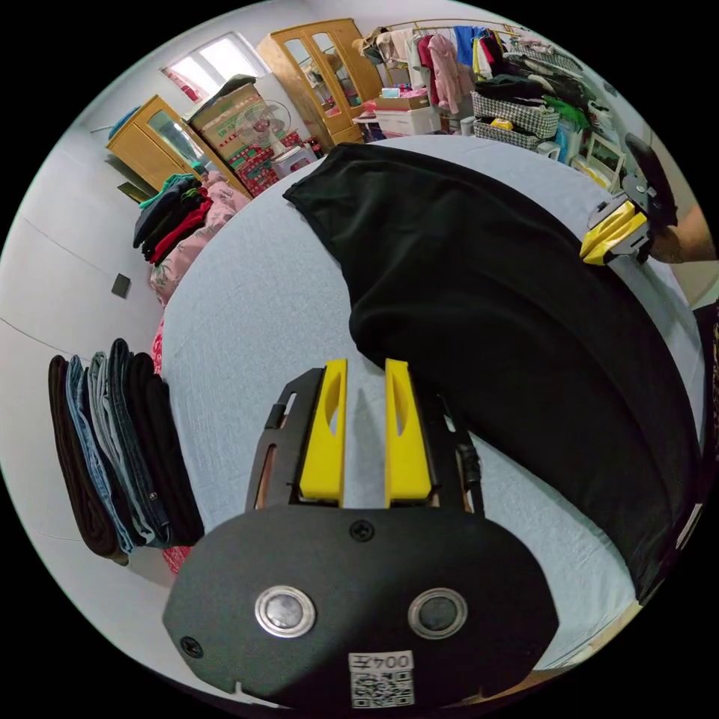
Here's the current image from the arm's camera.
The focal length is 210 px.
Say the depth of point <283, 297>. Give it in centimetres. Roughly is fine. Approx. 25 centimetres.
Say the depth of point <273, 189>. Give it in centimetres. Roughly is fine. Approx. 35 centimetres.
Say the depth of point <396, 287>. Give it in centimetres. Roughly is fine. Approx. 19 centimetres.
Say the depth of point <442, 292>. Give it in centimetres. Roughly is fine. Approx. 18 centimetres.
Say the depth of point <332, 332>. Give it in centimetres. Roughly is fine. Approx. 21 centimetres.
Say the depth of point <237, 410>. Give it in centimetres. Roughly is fine. Approx. 23 centimetres.
Depth of point <503, 460> from the viewer in centimetres? Roughly is fine. Approx. 14 centimetres.
distance from point <273, 189> to point <237, 410> in centimetres? Roughly is fine. Approx. 48 centimetres.
